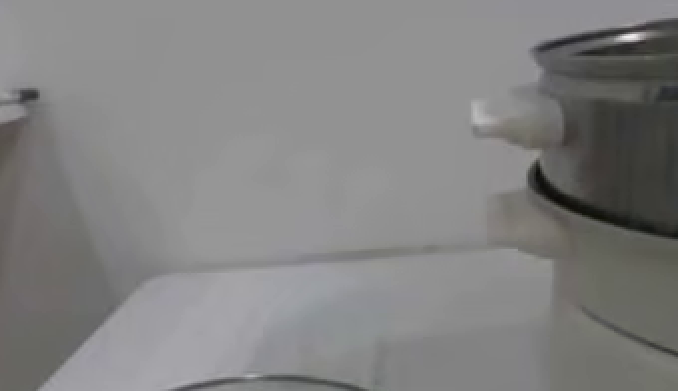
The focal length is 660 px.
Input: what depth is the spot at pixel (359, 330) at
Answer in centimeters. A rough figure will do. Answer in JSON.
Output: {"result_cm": 55}
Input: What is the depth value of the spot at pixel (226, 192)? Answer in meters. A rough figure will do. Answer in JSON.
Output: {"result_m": 0.73}
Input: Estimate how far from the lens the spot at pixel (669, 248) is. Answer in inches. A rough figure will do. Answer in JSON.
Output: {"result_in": 11}
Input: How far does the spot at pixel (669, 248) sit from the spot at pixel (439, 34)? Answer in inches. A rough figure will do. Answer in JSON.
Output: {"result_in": 17}
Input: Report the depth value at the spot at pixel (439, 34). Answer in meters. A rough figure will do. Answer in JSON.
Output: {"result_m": 0.67}
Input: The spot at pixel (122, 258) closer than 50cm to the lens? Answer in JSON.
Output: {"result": false}
